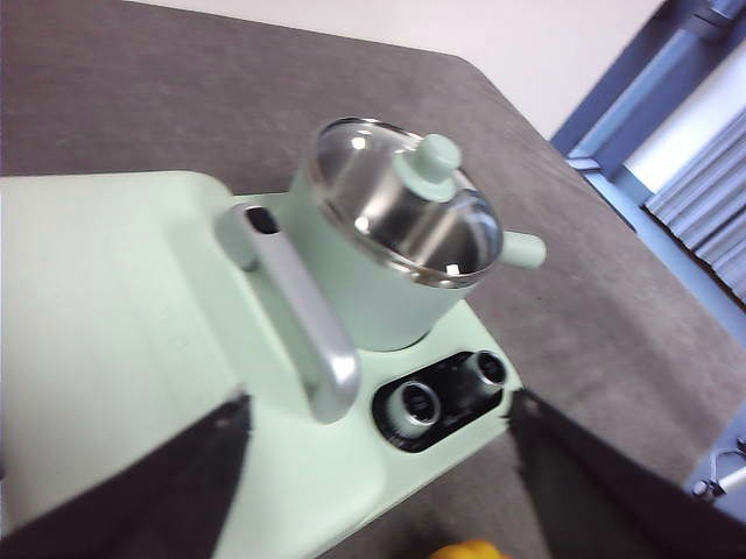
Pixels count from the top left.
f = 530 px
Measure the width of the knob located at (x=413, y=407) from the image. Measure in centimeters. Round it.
4 centimeters
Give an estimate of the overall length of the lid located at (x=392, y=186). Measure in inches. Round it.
6 inches
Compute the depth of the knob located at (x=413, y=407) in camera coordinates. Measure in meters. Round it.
0.35 meters
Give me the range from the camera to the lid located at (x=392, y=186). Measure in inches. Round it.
14 inches
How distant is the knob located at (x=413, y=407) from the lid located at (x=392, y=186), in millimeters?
147 millimeters
